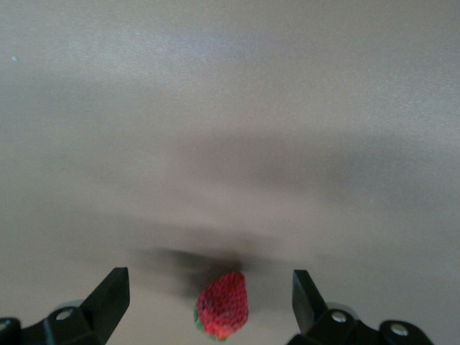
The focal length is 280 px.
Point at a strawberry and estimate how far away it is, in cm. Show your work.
Position in the image: (223, 315)
Opposite edges: (197, 325), (246, 291)
Size in pixels = sqrt((246 - 197)^2 + (325 - 291)^2) = 60 px
True size: about 3.4 cm
Depth = focal length * true size / size in pixels = 280 * 3.4 / 60 = 15.9 cm
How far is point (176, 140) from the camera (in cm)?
15.7
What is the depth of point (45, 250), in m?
0.18
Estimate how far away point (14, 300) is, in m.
0.19
